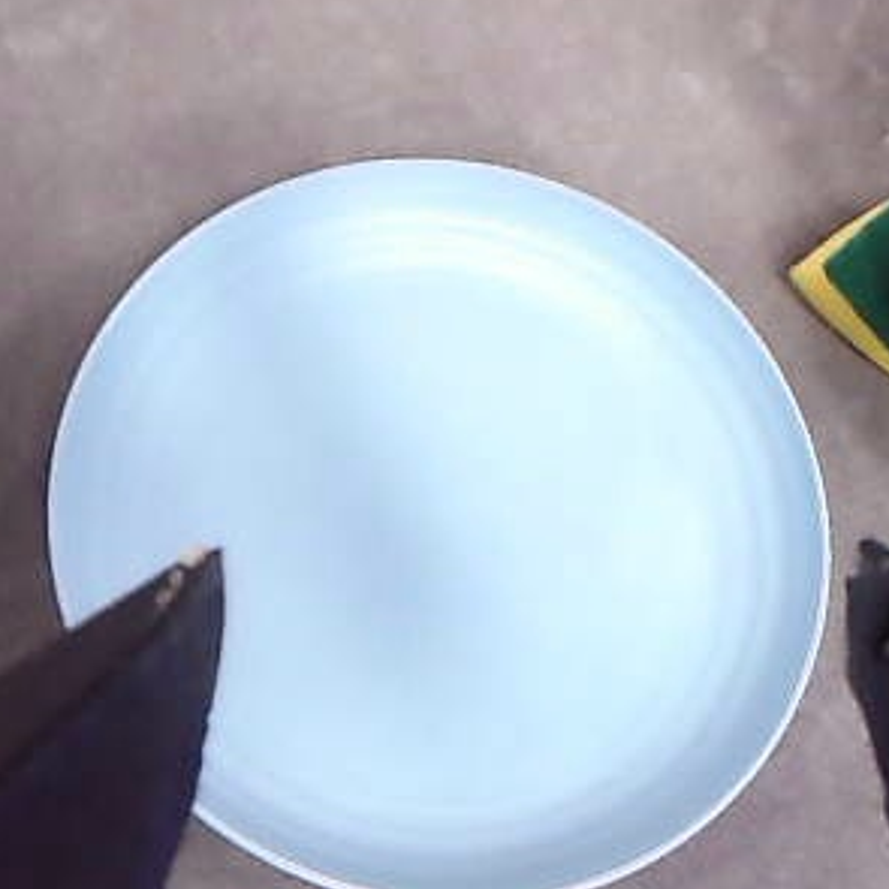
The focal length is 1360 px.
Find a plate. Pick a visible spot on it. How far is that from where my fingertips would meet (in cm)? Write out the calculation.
Where the fingertips would meet: at (548, 644), depth: about 12.3 cm
Plate: at (492, 456), depth: about 38.6 cm
Ahead = object depth - fingertip depth = 38.6 - 12.3 = 26.3 cm
Right of the fingertips: about -1.4 cm
Down from the fingertips: about 1.0 cm
Total distance = sqrt(ahead^2 + right^2 + down^2) = sqrt(26.3^2 + (-1.4)^2 + 1.0^2) = 26.4 cm
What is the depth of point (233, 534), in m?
0.357
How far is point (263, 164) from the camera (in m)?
0.419
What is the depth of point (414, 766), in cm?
34.1
